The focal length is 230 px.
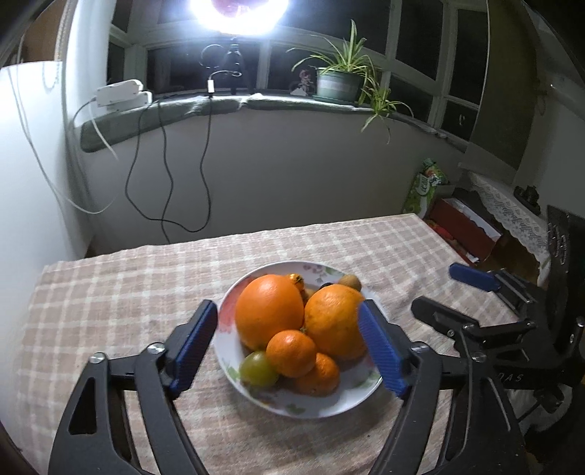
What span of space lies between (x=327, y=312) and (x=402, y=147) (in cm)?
76.4

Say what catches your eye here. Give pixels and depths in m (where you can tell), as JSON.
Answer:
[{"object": "potted spider plant", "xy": [338, 82], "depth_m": 0.528}, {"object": "glaring ring light", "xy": [240, 18]}, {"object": "green round fruit", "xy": [257, 369], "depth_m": 0.150}, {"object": "pink-and-cream checked tablecloth", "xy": [121, 277], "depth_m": 0.249}]

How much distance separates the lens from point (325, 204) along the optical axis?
0.73 metres

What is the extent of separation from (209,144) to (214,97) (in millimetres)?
119

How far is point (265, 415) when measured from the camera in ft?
0.51

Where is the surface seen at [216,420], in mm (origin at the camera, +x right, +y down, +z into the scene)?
(-63, 157, 145)

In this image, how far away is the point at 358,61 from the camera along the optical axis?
1.631 ft

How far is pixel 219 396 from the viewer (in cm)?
16.6

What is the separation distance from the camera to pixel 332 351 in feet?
0.56

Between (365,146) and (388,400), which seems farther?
(365,146)

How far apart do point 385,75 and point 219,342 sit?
1.77 meters

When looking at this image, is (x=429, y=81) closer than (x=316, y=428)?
No

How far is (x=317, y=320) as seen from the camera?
0.18 m

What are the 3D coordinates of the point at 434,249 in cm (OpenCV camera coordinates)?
(29.0, 1.3, 37.8)

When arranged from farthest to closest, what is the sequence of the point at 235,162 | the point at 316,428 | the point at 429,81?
the point at 429,81 → the point at 235,162 → the point at 316,428

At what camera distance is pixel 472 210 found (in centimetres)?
74.3

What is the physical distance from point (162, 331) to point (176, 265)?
0.10m

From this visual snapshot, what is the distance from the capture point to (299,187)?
65.4 centimetres
